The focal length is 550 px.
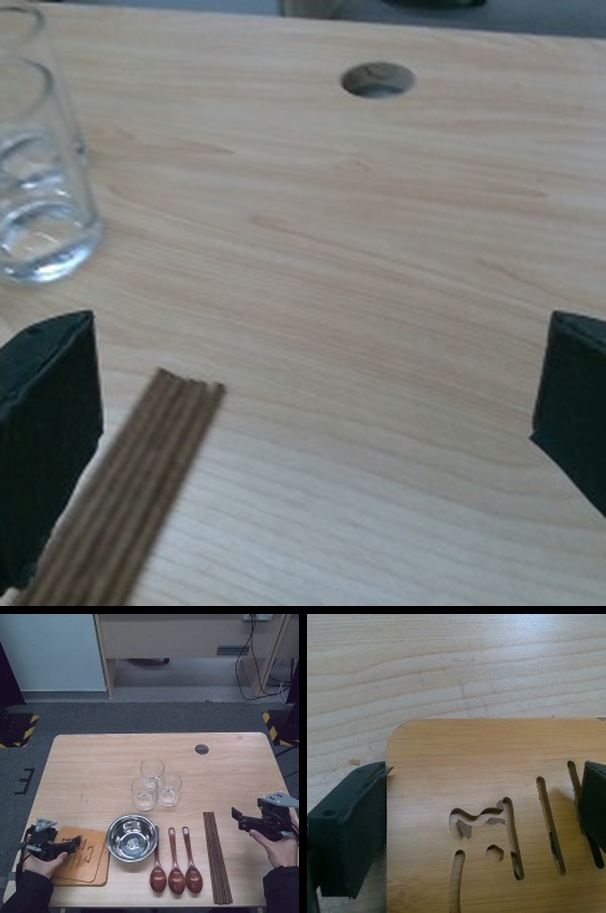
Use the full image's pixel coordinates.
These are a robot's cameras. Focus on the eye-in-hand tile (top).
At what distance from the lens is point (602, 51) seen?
0.380 meters

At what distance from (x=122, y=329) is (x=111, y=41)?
0.312 m

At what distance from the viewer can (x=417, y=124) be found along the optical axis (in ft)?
1.108

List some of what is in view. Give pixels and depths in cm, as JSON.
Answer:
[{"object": "chopsticks", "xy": [139, 494], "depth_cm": 19.2}]

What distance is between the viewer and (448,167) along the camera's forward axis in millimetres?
309

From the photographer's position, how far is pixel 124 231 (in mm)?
290

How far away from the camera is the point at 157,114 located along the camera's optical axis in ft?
1.199

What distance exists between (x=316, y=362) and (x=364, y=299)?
0.131 feet

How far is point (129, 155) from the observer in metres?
0.335

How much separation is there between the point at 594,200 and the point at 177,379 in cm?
22.4

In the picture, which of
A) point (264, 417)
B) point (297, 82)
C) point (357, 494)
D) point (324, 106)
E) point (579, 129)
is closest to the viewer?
point (357, 494)

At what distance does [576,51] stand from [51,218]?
0.356m

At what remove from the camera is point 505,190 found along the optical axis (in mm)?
294

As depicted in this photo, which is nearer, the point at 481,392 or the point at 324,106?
the point at 481,392

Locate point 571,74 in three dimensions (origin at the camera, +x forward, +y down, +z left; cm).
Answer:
(36.4, -14.8, -17.3)

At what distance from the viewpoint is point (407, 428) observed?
0.209 meters

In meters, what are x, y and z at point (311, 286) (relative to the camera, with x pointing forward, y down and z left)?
(0.257, -0.008, -0.004)

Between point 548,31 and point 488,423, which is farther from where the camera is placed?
point 548,31
